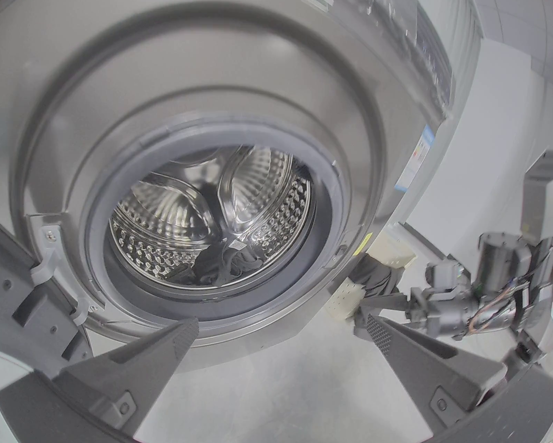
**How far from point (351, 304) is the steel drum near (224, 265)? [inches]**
It comes to 22.0 in.

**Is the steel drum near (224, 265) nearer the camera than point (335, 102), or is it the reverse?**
It's point (335, 102).

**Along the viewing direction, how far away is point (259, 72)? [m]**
Close to 0.104 m.

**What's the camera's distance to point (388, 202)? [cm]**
Looks like 28.4 cm.

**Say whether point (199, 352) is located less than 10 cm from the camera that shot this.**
No.

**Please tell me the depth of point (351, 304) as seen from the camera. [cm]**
Roughly 64.0 cm from the viewpoint.

